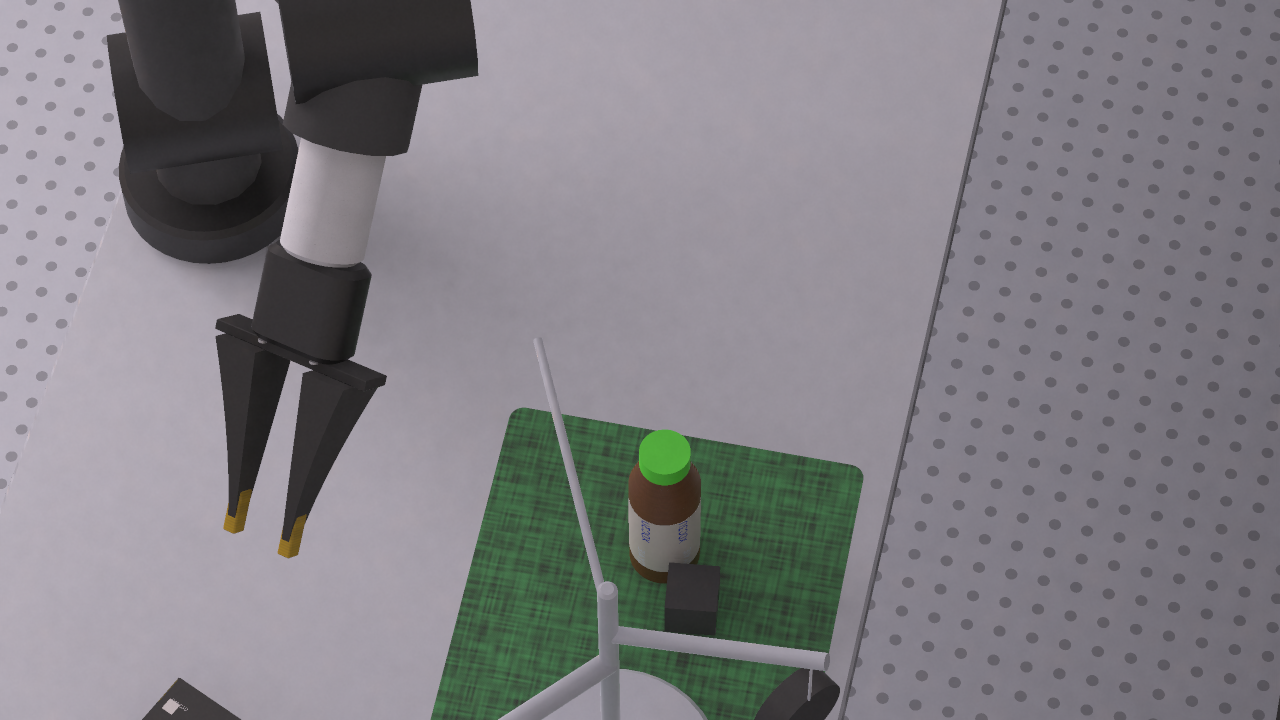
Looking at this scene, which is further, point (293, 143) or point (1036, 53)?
point (1036, 53)

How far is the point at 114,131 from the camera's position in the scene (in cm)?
307.0

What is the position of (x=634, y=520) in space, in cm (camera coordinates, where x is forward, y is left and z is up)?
(210.8, 0.3, -9.5)

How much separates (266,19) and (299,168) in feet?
1.767

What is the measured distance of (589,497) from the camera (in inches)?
86.12

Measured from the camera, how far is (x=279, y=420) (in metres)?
2.217

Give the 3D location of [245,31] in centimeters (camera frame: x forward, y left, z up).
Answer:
(218.4, 24.2, 20.1)

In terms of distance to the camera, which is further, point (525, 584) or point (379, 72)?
point (525, 584)

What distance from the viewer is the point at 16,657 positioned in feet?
6.997

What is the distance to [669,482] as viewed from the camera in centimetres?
206.4

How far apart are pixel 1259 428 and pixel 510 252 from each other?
871mm

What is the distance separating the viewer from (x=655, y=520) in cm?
209.0

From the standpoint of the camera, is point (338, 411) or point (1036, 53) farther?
point (1036, 53)

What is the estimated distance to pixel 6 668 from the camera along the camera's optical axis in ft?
6.984

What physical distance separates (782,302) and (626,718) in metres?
0.314

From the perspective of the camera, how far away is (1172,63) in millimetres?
3103

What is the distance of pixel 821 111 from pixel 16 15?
3.444ft
